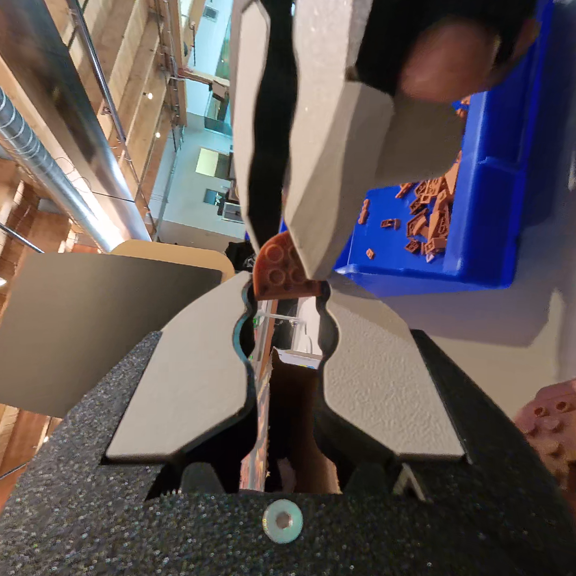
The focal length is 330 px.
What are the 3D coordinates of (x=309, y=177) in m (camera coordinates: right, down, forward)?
(0.006, -0.030, 0.091)

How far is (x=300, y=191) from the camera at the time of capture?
0.096m

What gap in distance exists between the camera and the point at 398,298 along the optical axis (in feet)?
1.016

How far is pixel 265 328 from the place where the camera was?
184.2 centimetres

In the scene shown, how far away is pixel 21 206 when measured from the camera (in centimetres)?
391.7

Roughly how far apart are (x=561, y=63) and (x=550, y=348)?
0.167m

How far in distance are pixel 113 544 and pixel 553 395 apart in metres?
0.134

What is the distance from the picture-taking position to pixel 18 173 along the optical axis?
320.3 cm

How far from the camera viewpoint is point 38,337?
23.17 inches

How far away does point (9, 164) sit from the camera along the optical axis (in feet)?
10.382

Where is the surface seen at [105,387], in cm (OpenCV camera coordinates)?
(-4.3, 2.4, 7.6)

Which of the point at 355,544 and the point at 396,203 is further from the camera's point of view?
the point at 396,203

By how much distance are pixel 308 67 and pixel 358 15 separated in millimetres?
20

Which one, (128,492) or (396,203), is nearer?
(128,492)

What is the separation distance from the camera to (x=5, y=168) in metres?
3.148

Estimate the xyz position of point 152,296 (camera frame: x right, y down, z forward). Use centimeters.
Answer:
(-23.8, 1.7, 57.5)

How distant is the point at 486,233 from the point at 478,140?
0.159 ft

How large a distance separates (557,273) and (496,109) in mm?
90

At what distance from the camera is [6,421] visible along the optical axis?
384.6cm

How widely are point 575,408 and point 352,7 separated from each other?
0.419ft

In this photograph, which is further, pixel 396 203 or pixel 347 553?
pixel 396 203
